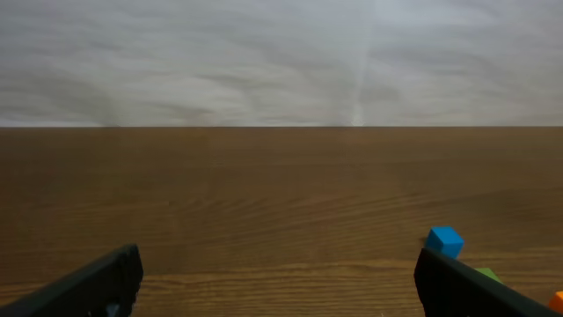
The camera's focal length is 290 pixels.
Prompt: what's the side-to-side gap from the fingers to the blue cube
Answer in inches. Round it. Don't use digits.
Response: seven inches right

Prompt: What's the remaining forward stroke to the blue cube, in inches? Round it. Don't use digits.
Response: seven inches

